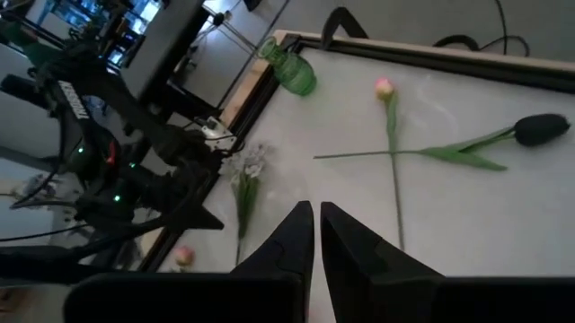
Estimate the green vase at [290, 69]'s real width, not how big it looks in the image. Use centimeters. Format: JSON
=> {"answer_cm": 6.7}
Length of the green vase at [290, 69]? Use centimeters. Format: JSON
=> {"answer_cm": 13.8}
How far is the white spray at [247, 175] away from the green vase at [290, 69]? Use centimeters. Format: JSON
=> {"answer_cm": 24.8}
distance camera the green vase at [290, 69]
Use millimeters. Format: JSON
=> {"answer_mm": 587}
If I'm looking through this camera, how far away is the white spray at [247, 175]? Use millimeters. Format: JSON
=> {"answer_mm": 661}
